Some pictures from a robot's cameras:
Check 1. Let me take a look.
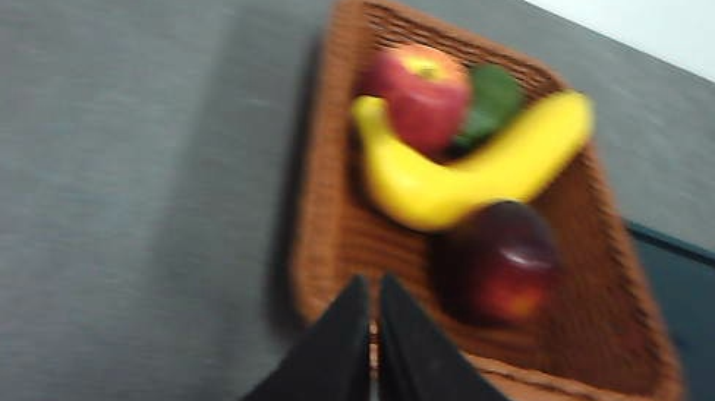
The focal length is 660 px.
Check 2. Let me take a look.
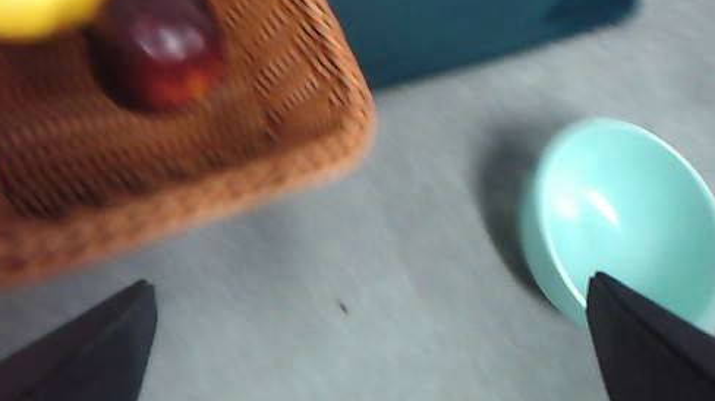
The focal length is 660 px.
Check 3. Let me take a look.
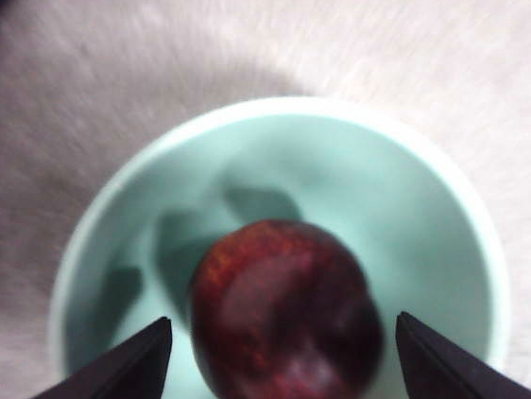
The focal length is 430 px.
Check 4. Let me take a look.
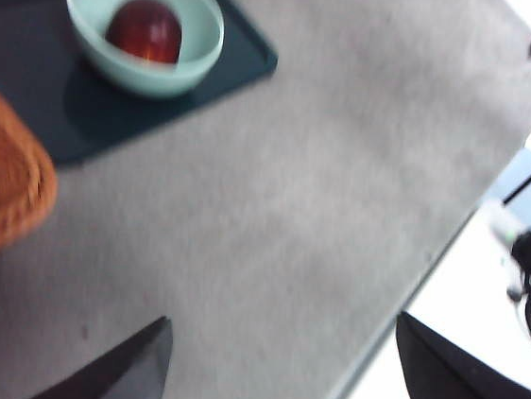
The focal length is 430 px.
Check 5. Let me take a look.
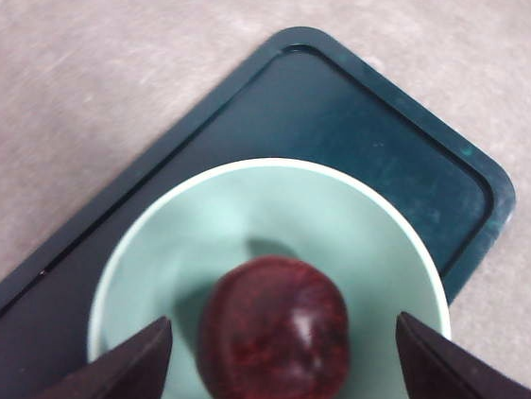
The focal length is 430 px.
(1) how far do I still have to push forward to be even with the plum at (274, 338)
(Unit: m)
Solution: ~0.022 meters.
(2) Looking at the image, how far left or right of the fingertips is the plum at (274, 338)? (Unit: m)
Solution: Left 0.005 meters.
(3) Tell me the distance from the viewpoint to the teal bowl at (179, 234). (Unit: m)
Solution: ~0.175 meters.
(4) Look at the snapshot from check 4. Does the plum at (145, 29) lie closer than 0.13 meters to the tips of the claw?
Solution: No.
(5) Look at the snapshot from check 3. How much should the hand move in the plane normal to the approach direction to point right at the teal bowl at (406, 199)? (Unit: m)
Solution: Right 0.037 meters, then up 0.030 meters.
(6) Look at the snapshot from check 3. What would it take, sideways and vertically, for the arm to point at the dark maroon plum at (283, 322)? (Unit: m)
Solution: Left 0.001 meters, then up 0.008 meters.
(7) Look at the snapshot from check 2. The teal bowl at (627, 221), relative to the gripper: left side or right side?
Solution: Right.
